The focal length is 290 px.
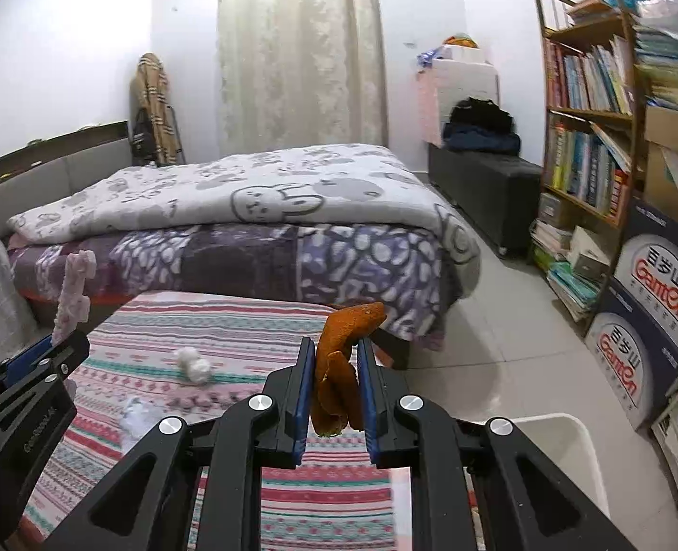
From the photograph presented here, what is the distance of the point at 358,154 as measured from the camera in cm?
129.2

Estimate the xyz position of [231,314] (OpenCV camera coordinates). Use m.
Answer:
(-0.189, 0.068, 0.492)

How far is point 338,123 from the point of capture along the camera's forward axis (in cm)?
227.7

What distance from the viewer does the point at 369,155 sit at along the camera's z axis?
1.242 metres

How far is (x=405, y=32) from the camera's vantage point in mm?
1793

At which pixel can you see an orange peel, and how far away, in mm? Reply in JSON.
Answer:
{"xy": [343, 344], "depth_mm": 112}

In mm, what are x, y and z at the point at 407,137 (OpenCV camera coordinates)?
(580, -1171, 2265)

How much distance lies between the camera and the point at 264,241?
1.862ft

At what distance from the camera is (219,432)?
0.201ft

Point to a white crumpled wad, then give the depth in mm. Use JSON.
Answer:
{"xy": [194, 367], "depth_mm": 341}

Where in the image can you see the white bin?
[571, 444]

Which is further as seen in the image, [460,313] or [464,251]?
[460,313]

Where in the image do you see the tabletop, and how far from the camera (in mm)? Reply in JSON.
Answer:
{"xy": [253, 327], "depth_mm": 460}

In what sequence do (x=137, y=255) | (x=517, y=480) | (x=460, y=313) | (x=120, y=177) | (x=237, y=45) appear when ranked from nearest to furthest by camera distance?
(x=517, y=480) → (x=137, y=255) → (x=460, y=313) → (x=120, y=177) → (x=237, y=45)

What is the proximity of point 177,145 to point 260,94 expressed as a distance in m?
0.950

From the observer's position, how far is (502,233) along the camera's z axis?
1.093 meters

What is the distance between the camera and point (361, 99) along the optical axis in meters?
2.118

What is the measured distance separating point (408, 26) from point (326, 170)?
199.3 centimetres

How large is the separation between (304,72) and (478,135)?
1546 millimetres

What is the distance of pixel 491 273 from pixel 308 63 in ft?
7.212
